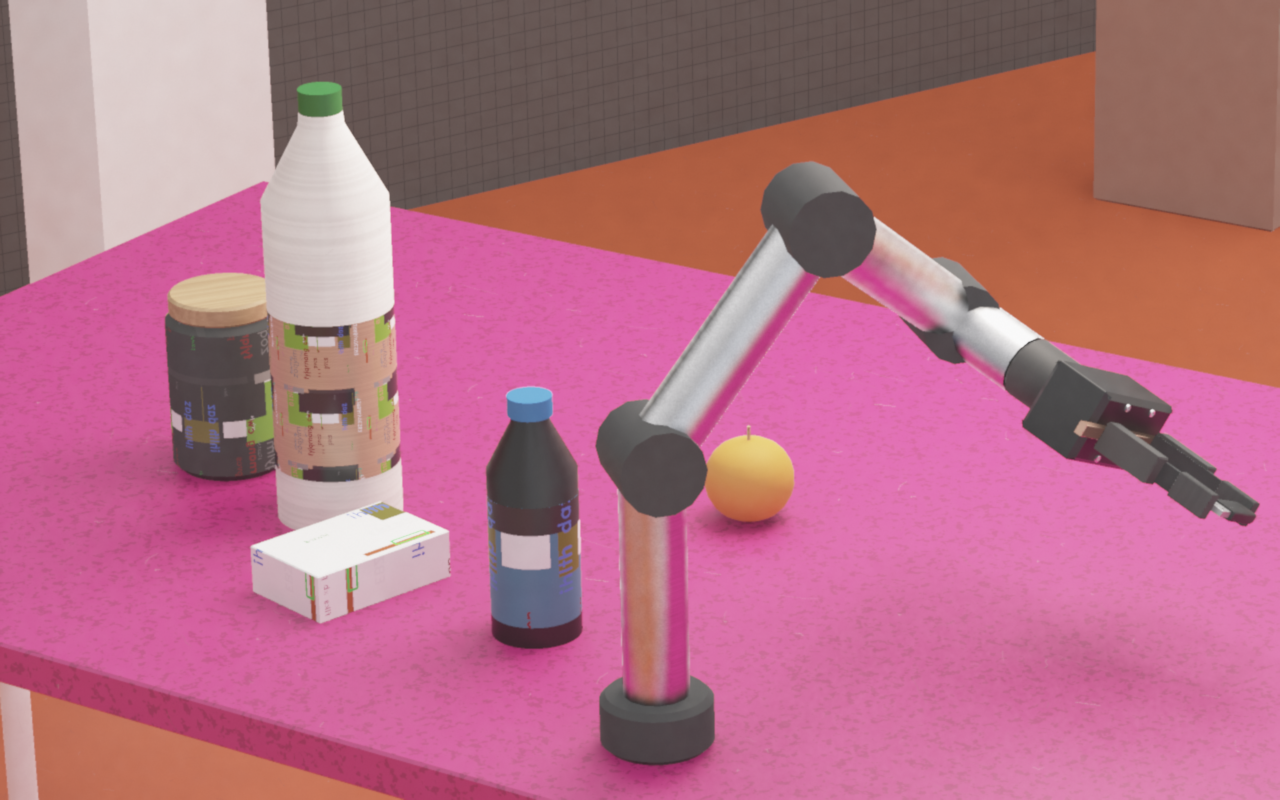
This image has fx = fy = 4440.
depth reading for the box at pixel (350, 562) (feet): 9.7
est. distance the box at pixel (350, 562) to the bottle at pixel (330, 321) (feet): 0.6
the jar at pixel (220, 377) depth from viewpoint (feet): 10.3
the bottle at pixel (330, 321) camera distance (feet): 9.9
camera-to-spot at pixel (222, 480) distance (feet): 10.4
